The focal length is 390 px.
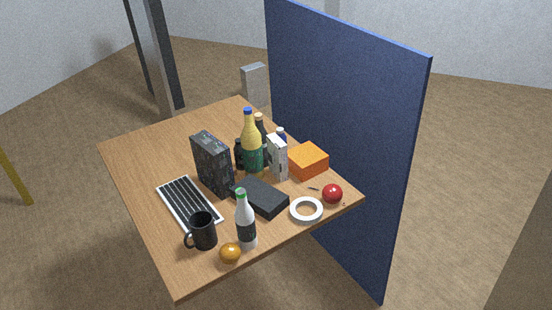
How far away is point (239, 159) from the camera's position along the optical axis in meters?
1.53

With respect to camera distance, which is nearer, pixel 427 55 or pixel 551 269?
pixel 427 55

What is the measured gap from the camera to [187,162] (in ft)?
5.33

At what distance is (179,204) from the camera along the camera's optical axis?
1.41m

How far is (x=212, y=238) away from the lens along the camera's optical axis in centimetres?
124.4

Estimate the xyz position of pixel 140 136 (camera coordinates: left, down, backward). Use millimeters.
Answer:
(615, -83, -1798)

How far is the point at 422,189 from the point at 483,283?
76.0cm

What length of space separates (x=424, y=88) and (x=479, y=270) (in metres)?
1.41

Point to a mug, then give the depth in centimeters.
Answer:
(202, 235), 121.2 centimeters

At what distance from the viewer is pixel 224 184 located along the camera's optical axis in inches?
55.21

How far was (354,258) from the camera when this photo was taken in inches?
81.61

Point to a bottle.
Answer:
(238,155)

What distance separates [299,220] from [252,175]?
0.886ft

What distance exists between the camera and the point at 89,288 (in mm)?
2228

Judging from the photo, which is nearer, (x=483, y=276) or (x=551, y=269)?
(x=551, y=269)

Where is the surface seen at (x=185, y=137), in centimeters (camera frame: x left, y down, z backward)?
(40.3, -7.6, -176.9)

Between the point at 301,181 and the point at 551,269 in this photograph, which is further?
the point at 551,269

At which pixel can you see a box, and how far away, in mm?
[278, 157], 1424 mm

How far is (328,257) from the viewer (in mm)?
2295

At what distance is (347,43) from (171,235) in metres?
0.94
